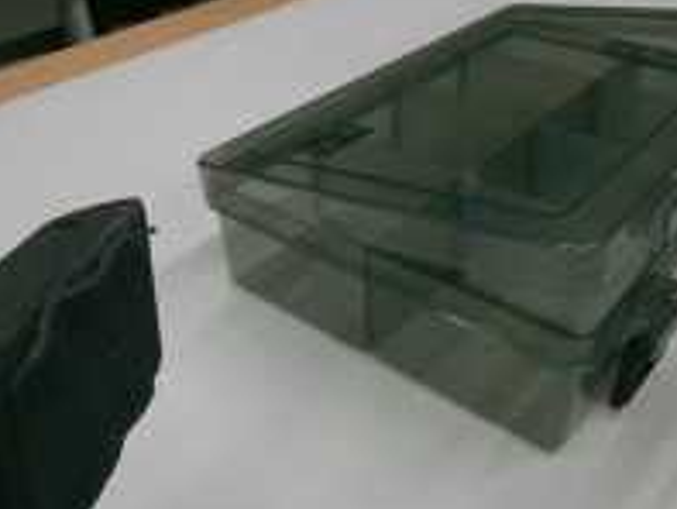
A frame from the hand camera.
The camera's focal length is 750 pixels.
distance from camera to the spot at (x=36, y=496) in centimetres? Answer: Roughly 7.4 centimetres from the viewpoint.
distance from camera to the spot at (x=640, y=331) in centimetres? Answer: Roughly 18.7 centimetres from the viewpoint.
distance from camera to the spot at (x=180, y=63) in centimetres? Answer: Roughly 42.8 centimetres from the viewpoint.
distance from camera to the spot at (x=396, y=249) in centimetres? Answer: Roughly 19.8 centimetres from the viewpoint.
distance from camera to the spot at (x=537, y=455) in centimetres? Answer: Roughly 19.2 centimetres from the viewpoint.
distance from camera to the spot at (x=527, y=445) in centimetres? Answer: Roughly 19.5 centimetres from the viewpoint.
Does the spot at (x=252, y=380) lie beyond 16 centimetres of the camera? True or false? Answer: True
